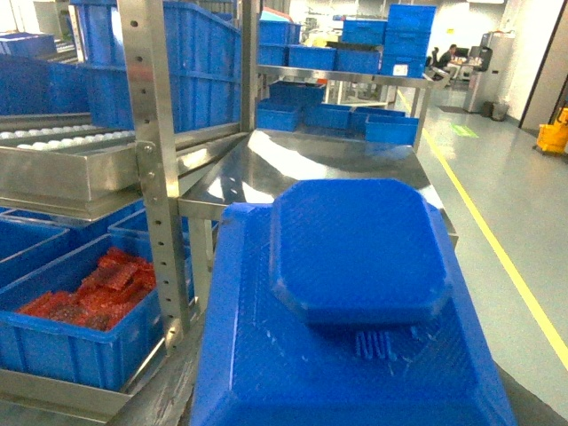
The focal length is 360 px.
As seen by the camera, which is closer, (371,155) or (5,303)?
(5,303)

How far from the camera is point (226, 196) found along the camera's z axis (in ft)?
2.49

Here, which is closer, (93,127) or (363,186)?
(363,186)

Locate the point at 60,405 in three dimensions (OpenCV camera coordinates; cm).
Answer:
(-53.9, 43.1, 83.1)

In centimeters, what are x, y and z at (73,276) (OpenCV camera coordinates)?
(-65.0, 16.7, 105.8)

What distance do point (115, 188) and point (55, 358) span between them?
0.47 meters

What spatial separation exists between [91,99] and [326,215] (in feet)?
3.86

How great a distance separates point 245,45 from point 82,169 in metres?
0.77

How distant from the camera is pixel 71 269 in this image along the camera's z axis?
1049 millimetres

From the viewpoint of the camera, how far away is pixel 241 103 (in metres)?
1.22

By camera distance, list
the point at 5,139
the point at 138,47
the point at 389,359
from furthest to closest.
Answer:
the point at 5,139, the point at 138,47, the point at 389,359

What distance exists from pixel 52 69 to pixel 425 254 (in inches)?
51.38

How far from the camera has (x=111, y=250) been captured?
1202 mm

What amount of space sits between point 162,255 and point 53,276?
46.0 cm

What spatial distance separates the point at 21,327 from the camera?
0.78 m

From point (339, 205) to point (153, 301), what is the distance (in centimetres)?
91.3

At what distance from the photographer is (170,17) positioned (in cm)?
88.9

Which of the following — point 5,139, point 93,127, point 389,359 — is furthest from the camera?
point 93,127

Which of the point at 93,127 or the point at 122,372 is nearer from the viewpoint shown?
the point at 122,372

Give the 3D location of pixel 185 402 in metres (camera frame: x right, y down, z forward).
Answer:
(-0.019, 0.032, 0.063)

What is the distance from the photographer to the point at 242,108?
122.6 cm

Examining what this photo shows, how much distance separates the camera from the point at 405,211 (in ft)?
0.22

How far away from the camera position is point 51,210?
1.892ft
